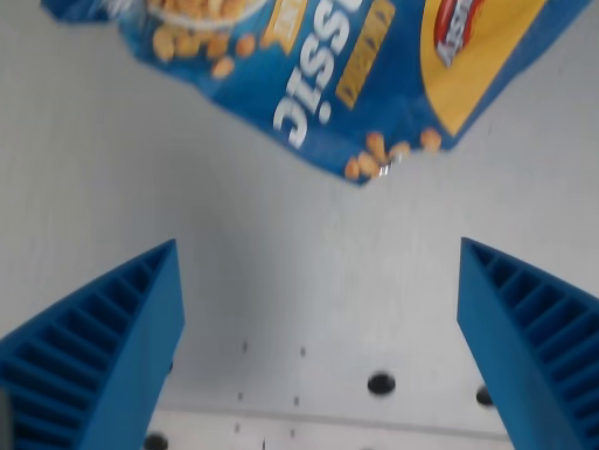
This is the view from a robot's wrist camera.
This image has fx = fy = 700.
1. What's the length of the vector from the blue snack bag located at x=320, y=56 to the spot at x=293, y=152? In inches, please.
2
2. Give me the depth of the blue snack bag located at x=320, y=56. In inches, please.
14
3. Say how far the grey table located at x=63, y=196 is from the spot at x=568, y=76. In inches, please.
11
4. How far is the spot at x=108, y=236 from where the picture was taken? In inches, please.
16
